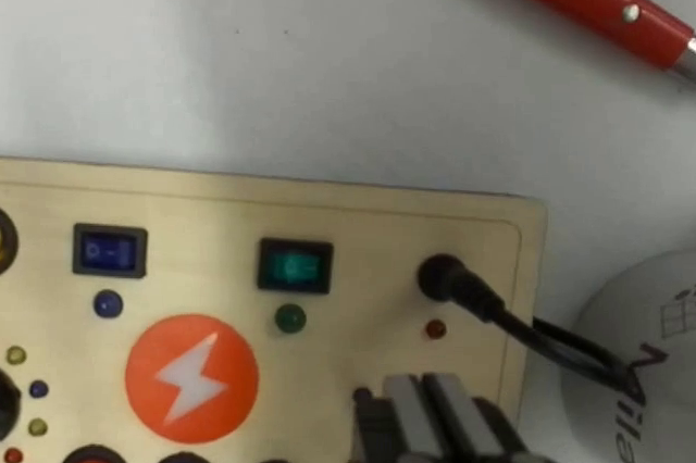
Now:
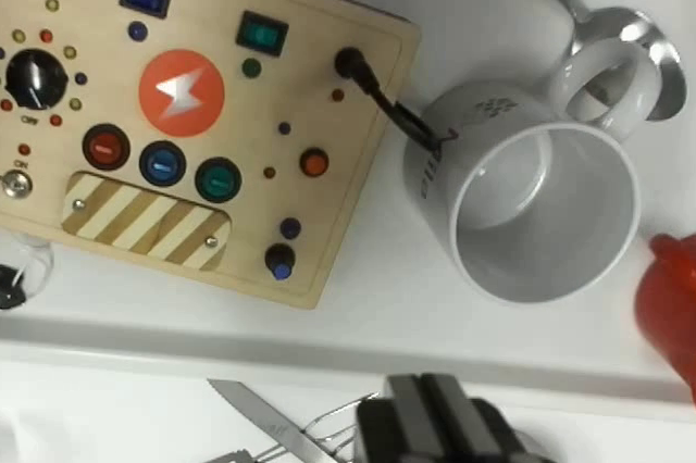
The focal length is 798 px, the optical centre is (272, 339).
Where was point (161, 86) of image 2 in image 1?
[158, 374]
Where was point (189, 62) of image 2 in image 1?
[193, 331]
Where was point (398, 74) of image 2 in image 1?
[526, 277]
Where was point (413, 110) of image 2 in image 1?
[562, 325]
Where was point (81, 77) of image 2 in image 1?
[38, 387]
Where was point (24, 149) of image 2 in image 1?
out of view
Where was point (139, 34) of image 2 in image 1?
[111, 307]
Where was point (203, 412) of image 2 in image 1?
out of view
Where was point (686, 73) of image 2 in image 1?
out of view
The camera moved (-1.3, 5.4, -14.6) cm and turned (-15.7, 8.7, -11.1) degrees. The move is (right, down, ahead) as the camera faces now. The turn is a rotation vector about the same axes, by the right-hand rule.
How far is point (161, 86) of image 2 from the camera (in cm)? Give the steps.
Match in image 1: (158, 374)
Lens distortion: small
Without the rotation = (158, 374) rotated by (15.7, -8.7, 11.1) degrees = (42, 113)
Disparity in x = 42 - 161 = -119 px
Pixels from centre = 42 - 272 = -230 px
Depth = (focal length · move right - pixels from centre · move ahead) / disparity = (798 · (-1.3) - (-230) · (-14.6)) / (-119) = (-1037.4 - 3358) / (-119) = -4395.4 / (-119) = 36.9 cm
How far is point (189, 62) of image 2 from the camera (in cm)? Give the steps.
Match in image 1: (193, 331)
Lens distortion: small
Without the rotation = (193, 331) rotated by (15.7, -8.7, 11.1) degrees = (87, 75)
Disparity in x = 87 - 189 = -102 px
Pixels from centre = 87 - 272 = -185 px
Depth = (focal length · move right - pixels from centre · move ahead) / disparity = (798 · (-1.3) - (-185) · (-14.6)) / (-102) = (-1037.4 - 2701) / (-102) = -3738.4 / (-102) = 36.7 cm
